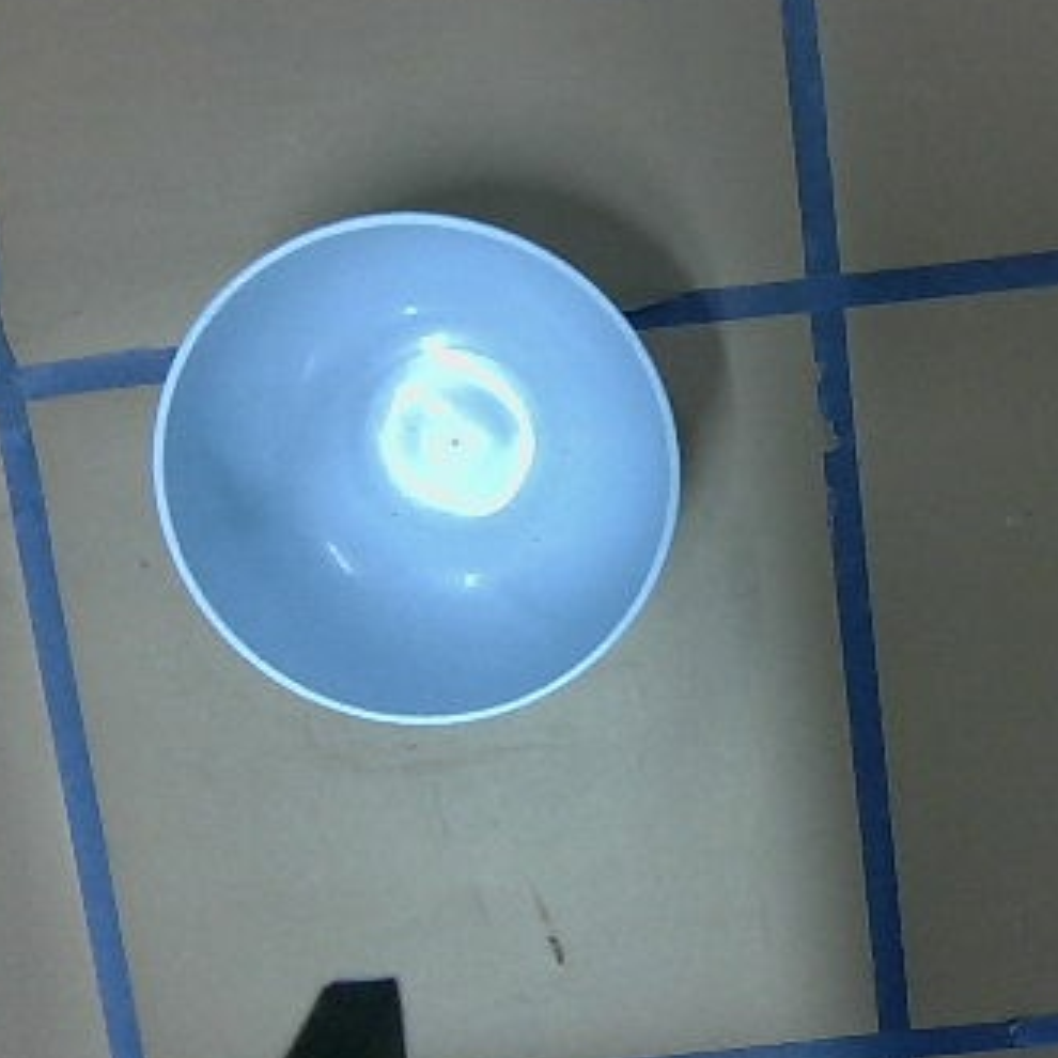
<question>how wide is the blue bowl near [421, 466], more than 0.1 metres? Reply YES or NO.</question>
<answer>YES.</answer>
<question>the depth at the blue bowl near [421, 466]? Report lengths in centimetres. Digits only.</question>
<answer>43.6</answer>
